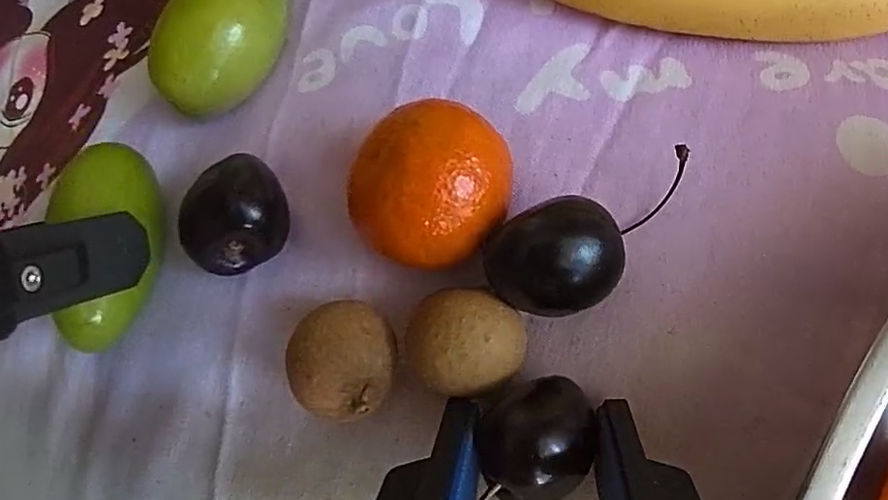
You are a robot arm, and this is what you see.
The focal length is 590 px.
> Which way should the camera turn, left or right, for the green fruit at (x=220, y=32) to leave the frame before whatever is at the centre of the current view does?
right
> Is the green fruit at (x=220, y=32) closer to the image's left edge than to its right edge?
yes
